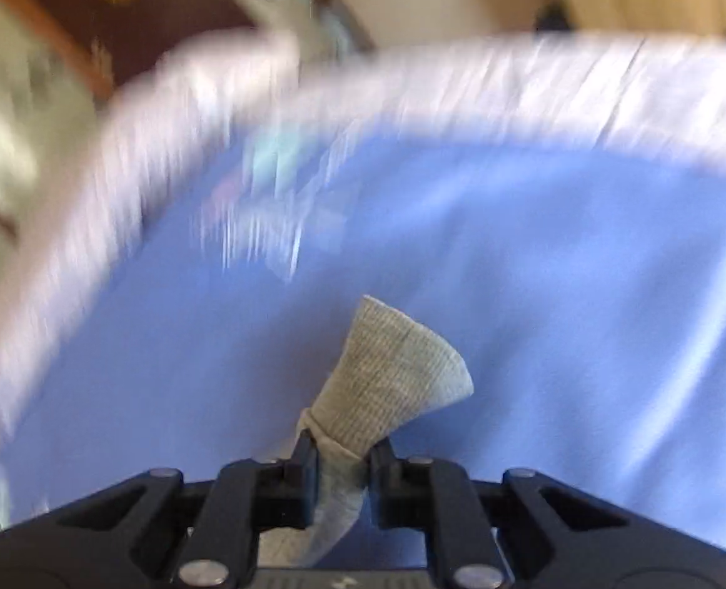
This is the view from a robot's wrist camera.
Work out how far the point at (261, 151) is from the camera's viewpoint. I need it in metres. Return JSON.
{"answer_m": 0.580}
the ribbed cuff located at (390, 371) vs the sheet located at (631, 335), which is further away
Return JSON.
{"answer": "sheet"}
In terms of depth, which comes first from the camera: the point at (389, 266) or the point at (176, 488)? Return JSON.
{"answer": "point at (176, 488)"}
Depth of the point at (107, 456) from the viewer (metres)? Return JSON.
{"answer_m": 0.359}
